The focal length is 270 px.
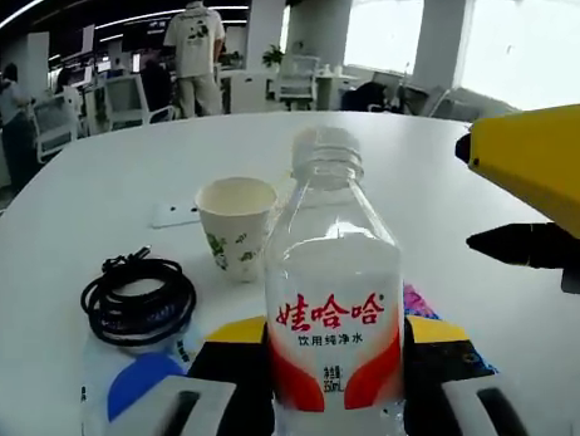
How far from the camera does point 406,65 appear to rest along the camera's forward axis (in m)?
2.62

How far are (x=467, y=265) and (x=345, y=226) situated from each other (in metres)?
0.27

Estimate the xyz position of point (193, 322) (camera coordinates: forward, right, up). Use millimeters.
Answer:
(204, -84, -88)

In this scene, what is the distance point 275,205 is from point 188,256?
126 millimetres

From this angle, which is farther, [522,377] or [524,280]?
[524,280]

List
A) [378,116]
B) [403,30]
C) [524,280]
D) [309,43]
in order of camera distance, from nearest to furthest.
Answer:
[524,280]
[378,116]
[403,30]
[309,43]

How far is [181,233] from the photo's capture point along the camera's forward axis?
309 millimetres

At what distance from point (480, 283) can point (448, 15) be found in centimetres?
292.2

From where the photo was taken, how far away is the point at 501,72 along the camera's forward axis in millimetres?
1505

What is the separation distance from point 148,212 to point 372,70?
3650 mm

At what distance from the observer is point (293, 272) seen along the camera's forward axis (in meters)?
0.09

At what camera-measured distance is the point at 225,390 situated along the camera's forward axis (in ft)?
0.20

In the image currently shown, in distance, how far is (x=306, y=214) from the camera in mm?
97

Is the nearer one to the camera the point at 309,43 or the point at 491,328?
the point at 491,328

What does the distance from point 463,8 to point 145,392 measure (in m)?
3.07

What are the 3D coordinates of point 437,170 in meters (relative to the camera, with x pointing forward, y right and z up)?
(0.509, 0.319, 0.104)

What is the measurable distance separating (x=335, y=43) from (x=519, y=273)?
15.562 ft

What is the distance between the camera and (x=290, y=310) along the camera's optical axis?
8.2 centimetres

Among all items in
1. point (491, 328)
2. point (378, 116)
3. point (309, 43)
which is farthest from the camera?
point (309, 43)

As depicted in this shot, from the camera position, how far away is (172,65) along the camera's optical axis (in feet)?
6.71

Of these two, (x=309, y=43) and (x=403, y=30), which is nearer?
(x=403, y=30)

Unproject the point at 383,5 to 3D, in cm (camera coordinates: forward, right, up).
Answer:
(262.8, 116.4, 293.5)

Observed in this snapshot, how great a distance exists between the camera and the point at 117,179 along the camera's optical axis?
0.43 meters
